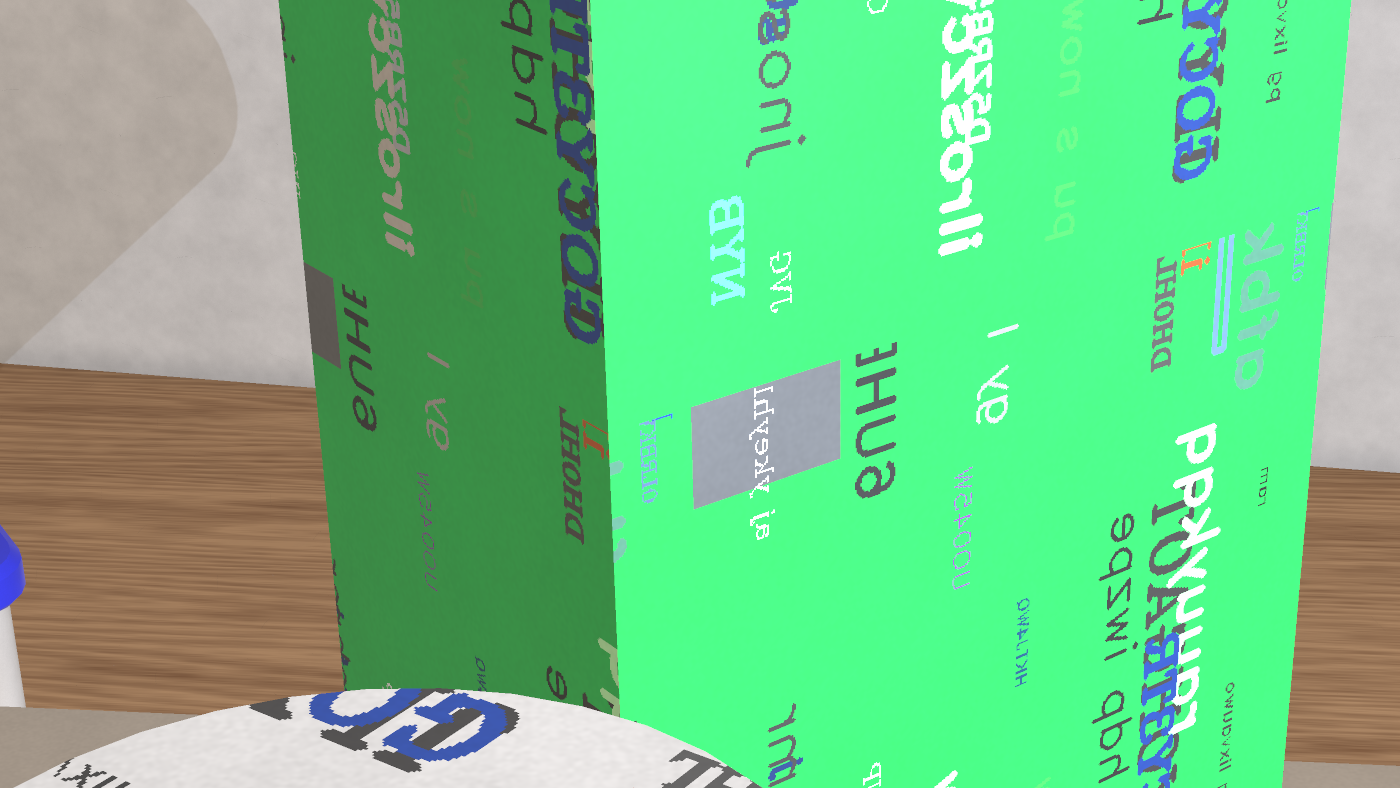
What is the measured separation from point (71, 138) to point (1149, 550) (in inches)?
104.96

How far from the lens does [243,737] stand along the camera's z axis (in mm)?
179

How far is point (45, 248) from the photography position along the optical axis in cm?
287.3

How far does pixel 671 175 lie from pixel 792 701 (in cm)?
6.3

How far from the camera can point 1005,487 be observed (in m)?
0.262

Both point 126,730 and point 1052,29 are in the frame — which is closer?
point 1052,29

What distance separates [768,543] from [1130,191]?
5.8 centimetres

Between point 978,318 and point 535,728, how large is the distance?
0.089 meters

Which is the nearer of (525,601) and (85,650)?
(525,601)

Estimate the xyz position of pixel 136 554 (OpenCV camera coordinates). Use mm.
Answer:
(-588, 167, 2463)

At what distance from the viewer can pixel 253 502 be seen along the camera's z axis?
8.434 feet

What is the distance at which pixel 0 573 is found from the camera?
4.719 ft

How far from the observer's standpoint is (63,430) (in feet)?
9.054

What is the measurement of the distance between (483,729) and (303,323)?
8.825 feet

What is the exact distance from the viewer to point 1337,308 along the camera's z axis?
2517 millimetres

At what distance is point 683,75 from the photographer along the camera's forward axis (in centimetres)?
21.7

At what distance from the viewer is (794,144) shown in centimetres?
22.8

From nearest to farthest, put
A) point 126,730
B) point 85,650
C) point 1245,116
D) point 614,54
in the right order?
point 614,54 < point 1245,116 < point 126,730 < point 85,650

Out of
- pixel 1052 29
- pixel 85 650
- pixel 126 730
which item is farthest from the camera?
pixel 85 650

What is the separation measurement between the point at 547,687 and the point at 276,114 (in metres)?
2.547

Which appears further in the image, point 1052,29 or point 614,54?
point 1052,29

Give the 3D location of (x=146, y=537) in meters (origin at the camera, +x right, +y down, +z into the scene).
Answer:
(-0.586, 0.152, 2.499)

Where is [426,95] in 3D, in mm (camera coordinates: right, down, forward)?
(-27, -30, 237)
